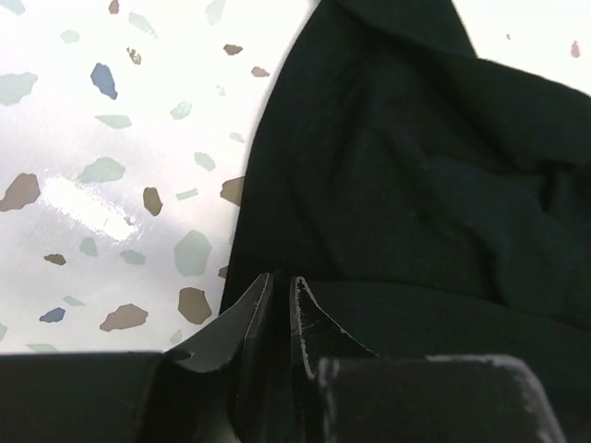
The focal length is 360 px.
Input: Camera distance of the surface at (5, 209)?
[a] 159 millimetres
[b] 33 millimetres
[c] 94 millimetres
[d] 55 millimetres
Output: a
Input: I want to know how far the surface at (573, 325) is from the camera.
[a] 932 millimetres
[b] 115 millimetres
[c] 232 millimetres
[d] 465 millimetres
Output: c
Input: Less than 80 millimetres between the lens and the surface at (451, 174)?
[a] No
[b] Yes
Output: a
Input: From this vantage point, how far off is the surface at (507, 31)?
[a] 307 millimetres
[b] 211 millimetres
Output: b
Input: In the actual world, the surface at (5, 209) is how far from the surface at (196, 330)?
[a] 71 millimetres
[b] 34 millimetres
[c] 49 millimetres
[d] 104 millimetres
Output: d
